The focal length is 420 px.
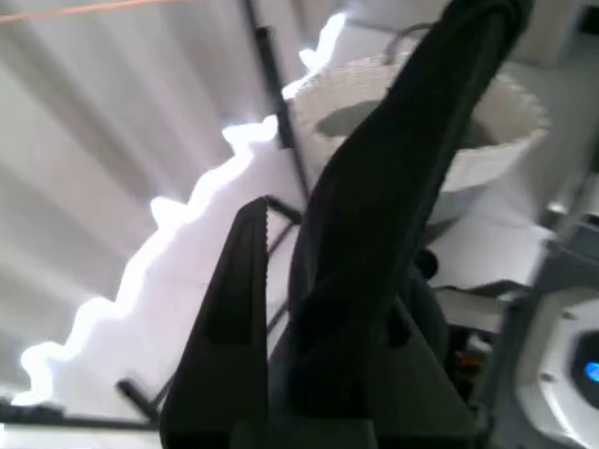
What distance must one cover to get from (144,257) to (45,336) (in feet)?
1.186

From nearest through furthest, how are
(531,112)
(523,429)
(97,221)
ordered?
(523,429)
(531,112)
(97,221)

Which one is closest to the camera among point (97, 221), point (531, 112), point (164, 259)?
point (531, 112)

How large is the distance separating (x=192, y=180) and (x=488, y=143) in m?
0.831

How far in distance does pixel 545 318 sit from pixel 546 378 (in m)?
0.052

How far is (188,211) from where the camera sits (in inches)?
53.28

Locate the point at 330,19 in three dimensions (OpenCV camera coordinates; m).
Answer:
(0.118, -0.798, 1.654)

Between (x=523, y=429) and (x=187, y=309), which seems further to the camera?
(x=187, y=309)

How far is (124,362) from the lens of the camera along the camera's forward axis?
1.175 metres

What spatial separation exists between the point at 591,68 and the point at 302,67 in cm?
93.8

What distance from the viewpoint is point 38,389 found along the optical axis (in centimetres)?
114.1

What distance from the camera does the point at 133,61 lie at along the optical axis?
97.5 centimetres

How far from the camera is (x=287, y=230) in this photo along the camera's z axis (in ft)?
4.316

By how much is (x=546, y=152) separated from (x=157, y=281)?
4.096 ft

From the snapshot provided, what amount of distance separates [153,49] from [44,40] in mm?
268

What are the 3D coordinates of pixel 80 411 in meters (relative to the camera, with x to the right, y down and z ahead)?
(-0.621, 0.533, 1.118)

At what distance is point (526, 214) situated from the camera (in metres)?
1.250

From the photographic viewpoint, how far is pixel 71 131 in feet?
3.038

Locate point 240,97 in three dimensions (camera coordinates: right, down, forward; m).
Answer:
(-0.193, -0.412, 1.346)

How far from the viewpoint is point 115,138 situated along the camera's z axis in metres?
1.032

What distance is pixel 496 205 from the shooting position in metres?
1.271

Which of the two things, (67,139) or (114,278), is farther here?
(114,278)

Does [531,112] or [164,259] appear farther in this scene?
[164,259]
